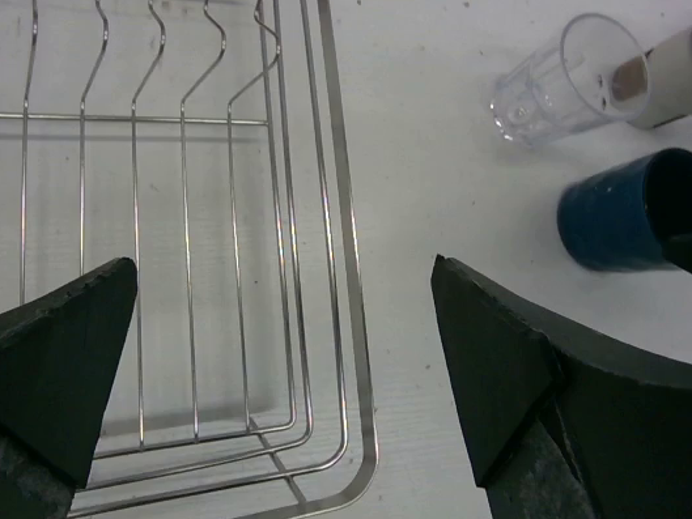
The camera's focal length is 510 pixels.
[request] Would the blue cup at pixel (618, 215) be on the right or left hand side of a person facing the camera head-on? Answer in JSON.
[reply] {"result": "left"}
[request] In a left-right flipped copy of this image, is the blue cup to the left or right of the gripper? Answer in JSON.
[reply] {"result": "left"}
